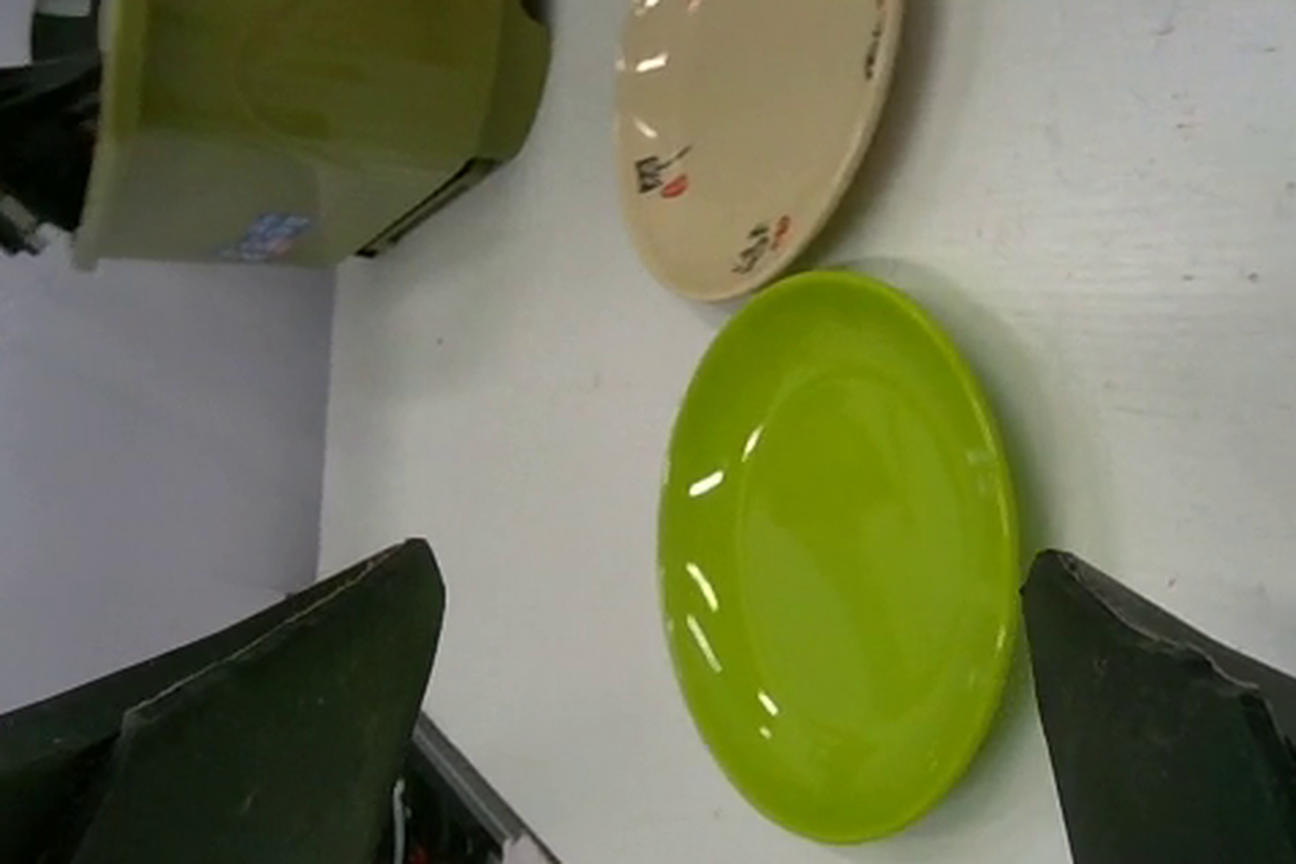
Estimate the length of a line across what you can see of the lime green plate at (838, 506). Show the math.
Physical span ~ 14.6 cm
Edges: (839, 273), (839, 840)
Span in pixels = 840 - 273 = 567 px
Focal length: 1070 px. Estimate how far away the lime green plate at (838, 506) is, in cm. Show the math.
Distance = focal length * physical span / span in pixels = 1070 * 14.6 / 567 = 27.6 cm
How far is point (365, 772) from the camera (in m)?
0.125
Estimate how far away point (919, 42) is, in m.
0.279
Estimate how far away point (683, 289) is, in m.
0.344
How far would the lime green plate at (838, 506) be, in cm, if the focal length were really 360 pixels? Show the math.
Distance = focal length * physical span / span in pixels = 360 * 14.6 / 567 = 9.3 cm
